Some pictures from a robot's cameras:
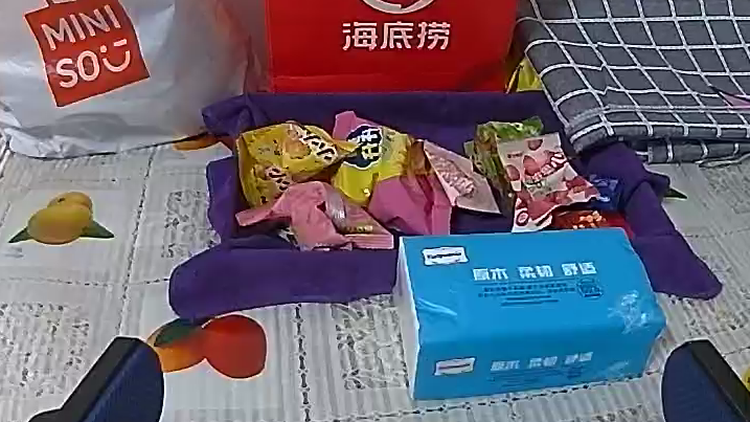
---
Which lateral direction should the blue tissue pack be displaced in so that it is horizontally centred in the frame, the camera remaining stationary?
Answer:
Left.
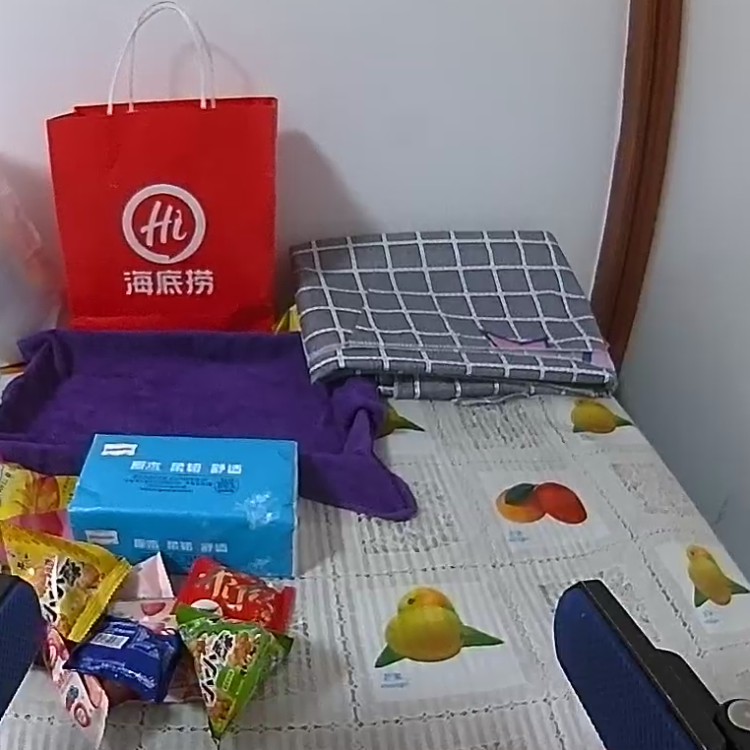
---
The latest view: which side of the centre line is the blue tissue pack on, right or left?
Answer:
Left.
